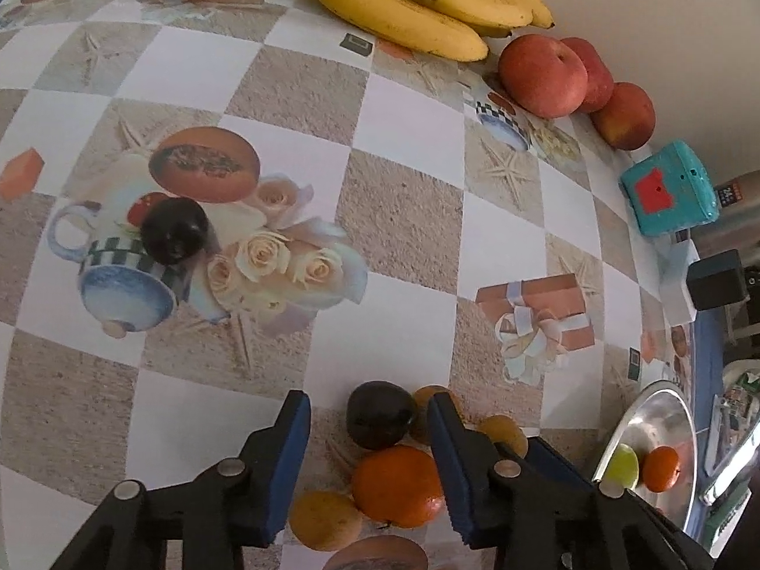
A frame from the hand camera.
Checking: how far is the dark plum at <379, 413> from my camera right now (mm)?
Approximately 127 mm.
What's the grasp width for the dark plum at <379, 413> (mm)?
Around 26 mm, I'd say.
